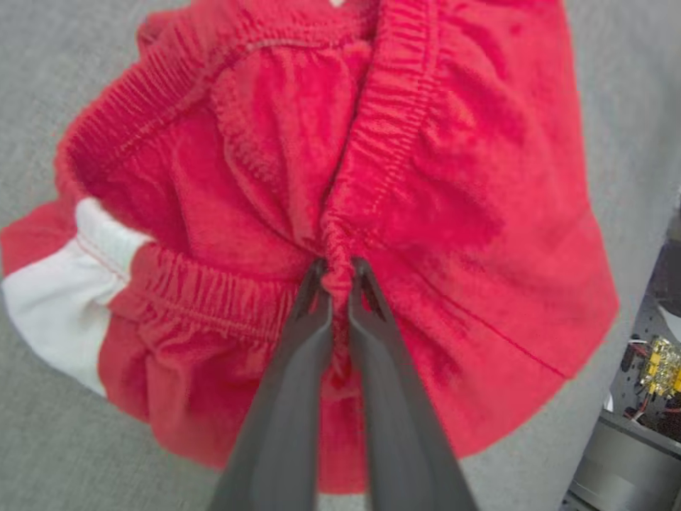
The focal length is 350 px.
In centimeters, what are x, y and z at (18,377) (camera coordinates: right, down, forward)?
(-11.8, 4.5, 12.6)

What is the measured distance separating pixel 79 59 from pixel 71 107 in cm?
1.7

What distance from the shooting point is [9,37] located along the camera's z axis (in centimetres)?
11.6

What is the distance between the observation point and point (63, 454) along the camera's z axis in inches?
5.15

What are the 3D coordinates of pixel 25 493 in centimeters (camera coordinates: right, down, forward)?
(-12.0, 9.1, 13.0)

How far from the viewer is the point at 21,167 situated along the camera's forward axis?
0.120 meters

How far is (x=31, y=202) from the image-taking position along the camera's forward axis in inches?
4.79

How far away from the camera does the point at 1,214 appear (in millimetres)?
121

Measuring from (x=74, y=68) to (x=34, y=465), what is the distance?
14.8cm

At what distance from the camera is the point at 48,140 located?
0.396 ft

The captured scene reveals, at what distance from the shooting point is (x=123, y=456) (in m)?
0.135

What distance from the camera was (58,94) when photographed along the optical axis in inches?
4.71

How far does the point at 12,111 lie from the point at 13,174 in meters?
0.022

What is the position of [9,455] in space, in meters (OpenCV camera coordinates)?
(-0.124, 0.075, 0.128)

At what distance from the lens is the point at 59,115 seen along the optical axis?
12.0 cm

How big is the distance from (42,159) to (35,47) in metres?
0.040

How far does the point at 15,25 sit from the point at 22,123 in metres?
0.035
